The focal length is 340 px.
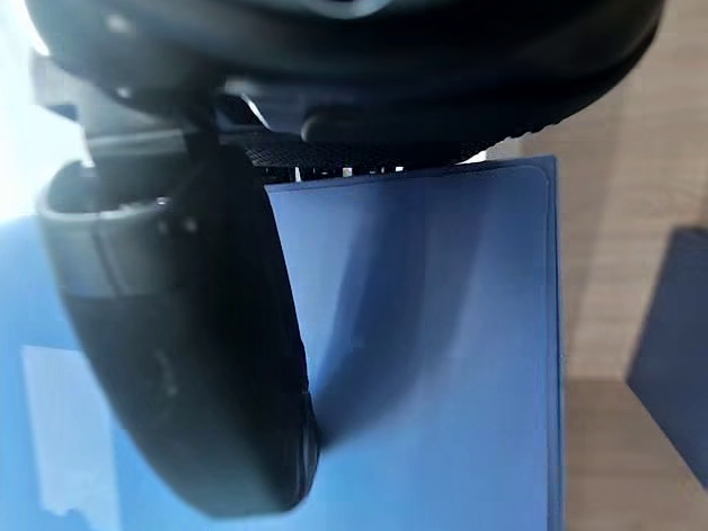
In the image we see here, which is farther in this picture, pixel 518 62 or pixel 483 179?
pixel 483 179

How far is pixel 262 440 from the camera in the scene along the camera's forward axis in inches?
3.09

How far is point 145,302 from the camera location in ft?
0.177

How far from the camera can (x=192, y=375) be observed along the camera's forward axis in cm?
6.3

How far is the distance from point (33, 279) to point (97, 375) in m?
0.132

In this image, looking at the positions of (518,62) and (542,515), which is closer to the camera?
(518,62)

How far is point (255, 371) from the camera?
71mm

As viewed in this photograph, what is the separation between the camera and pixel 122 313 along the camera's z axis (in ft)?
0.180

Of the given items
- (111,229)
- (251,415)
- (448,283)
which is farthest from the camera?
(448,283)

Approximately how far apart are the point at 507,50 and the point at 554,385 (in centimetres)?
8.1

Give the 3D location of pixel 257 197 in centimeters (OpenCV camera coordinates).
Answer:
(-1.9, -1.3, 6.7)

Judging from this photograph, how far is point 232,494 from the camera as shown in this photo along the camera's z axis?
83 millimetres

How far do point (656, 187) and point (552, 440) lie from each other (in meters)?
0.580

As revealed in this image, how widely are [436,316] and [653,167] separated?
57.9 cm

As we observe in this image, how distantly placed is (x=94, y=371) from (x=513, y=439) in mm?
98

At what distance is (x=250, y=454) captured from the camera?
0.078 metres

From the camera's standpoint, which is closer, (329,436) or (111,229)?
(111,229)

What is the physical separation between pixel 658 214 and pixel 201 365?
2.169 feet

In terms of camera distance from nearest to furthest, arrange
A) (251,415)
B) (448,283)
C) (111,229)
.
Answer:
(111,229) < (251,415) < (448,283)

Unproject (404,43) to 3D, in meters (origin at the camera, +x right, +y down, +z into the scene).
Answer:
(0.008, -0.034, 0.052)

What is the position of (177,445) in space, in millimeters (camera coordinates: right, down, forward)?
(-38, 39, 73)

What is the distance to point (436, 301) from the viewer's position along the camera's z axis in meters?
0.095

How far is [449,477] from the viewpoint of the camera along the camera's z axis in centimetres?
9.5
